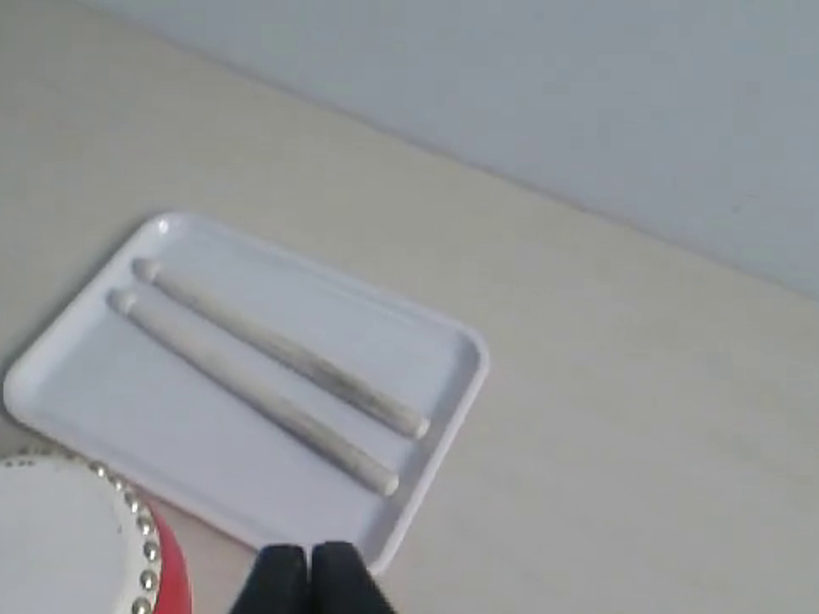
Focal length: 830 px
- If the drum were shoved to the left across the picture, would it head toward the edge or the middle?
- the edge
- Sliding the camera sideways to get the white tray @ <92, 385> out of the shot quickest, which way should it move, left or right?
- right
- In a per-half count of items, which half's total, left or right, does the drum add to?
- left
